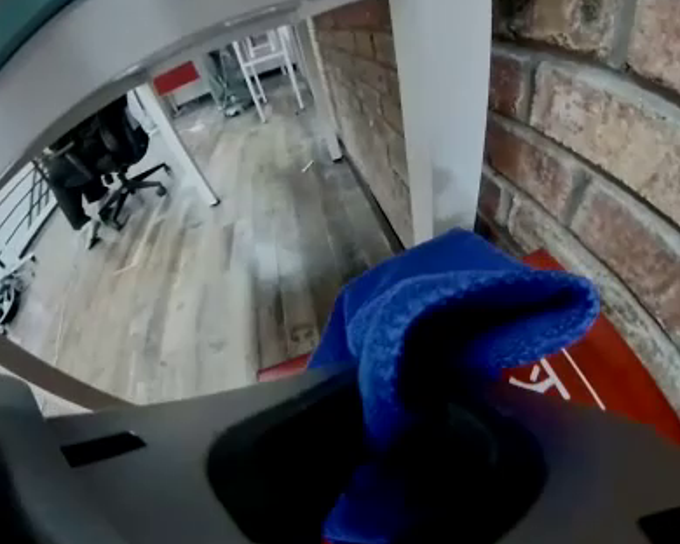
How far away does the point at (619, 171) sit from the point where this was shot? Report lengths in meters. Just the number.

0.092

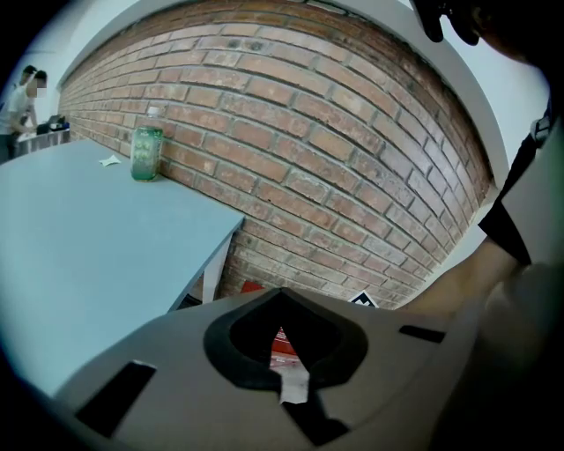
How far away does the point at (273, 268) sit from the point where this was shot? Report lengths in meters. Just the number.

0.470

